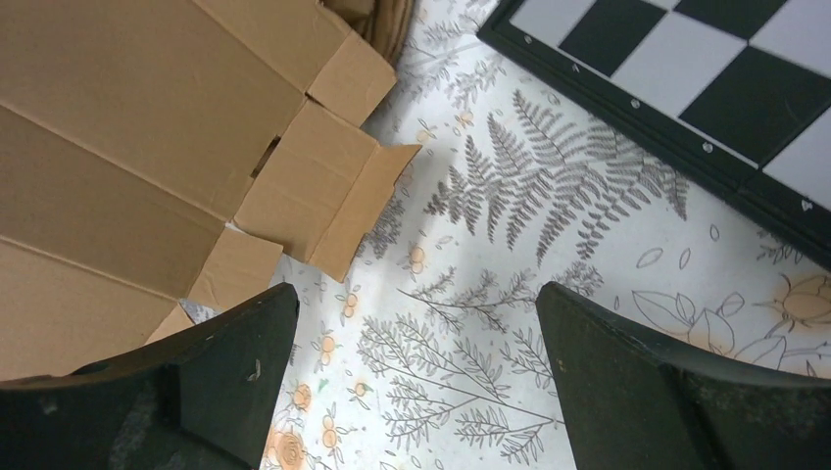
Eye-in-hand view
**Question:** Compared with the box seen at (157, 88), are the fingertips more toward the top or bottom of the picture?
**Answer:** bottom

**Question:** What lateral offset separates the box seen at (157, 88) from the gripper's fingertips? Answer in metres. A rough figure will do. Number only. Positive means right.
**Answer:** -0.12

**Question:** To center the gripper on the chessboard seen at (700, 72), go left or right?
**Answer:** right

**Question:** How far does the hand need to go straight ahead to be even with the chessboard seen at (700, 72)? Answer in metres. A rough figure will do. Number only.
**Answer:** 0.08

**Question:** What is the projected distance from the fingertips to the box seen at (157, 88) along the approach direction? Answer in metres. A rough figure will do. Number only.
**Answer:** 0.10

